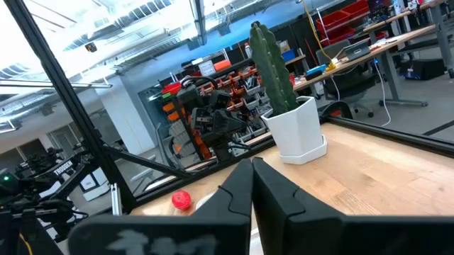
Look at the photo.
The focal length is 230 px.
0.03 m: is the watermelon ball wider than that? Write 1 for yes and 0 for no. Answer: 1
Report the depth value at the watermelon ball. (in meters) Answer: 0.58 m
